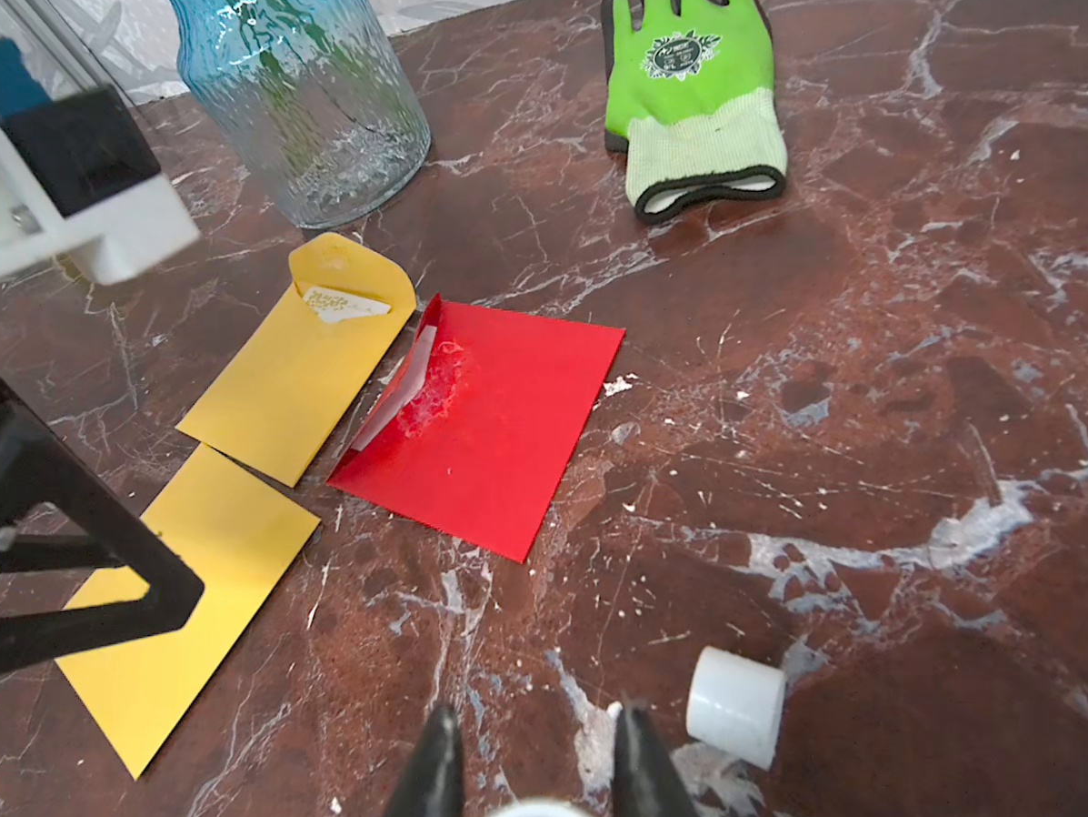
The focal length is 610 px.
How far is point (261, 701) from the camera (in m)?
0.238
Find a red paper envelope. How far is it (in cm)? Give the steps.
Position in the image: (460, 450)
Edge pixels: (425, 523), (518, 313)
Apparent size = √((518 − 425)² + (523 − 313)²) = 230 px
Real size ≈ 10.8 cm
Distance from the camera = focal length × real size / apparent size = 610 × 10.8 / 230 = 28.6 cm
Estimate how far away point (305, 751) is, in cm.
22.1
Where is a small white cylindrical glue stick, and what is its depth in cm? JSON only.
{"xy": [733, 692], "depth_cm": 16.6}
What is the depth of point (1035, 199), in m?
0.251
